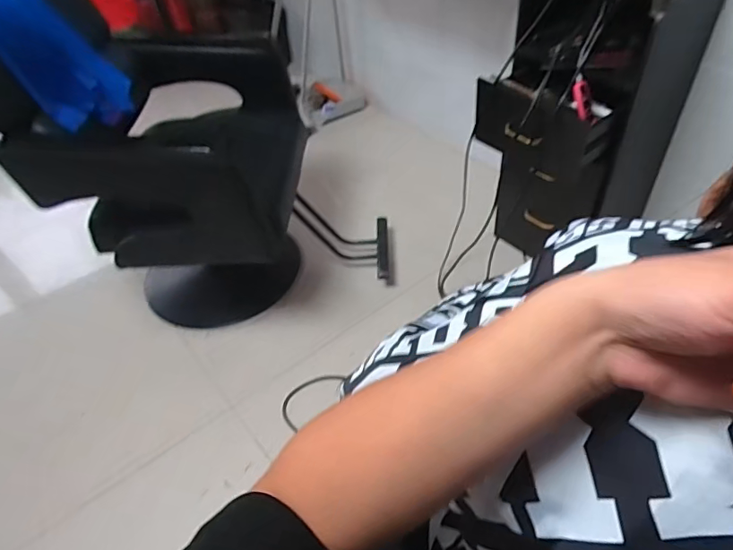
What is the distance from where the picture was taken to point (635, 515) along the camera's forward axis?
0.246 meters

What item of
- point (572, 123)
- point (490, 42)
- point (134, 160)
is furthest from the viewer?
point (490, 42)

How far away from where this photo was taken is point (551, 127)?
1.134 meters

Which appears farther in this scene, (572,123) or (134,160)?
(134,160)

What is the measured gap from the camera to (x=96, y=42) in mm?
1313

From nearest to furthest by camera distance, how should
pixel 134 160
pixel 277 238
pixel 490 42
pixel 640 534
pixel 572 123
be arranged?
1. pixel 640 534
2. pixel 572 123
3. pixel 277 238
4. pixel 134 160
5. pixel 490 42

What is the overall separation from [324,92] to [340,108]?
0.097m

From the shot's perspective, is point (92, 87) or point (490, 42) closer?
point (92, 87)

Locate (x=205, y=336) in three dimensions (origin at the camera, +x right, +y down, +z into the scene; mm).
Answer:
(-462, 182, 1485)

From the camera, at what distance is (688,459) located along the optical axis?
22.8 cm

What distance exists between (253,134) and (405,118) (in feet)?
3.915

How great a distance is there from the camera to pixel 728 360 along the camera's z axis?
0.196 metres

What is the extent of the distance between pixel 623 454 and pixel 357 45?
2221mm

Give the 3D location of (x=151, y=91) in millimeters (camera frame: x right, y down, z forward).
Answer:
(-588, -503, 1452)

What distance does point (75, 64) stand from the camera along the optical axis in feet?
3.953

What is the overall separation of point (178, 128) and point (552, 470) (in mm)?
1510

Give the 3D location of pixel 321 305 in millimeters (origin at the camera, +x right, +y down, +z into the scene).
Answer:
(-133, 95, 1533)

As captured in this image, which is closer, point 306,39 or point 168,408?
point 168,408

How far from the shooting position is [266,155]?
1.222 metres

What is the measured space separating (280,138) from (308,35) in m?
1.147

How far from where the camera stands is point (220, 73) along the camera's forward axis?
1.470 metres

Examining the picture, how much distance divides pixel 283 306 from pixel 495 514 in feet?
4.130

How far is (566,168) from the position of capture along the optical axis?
1172 mm
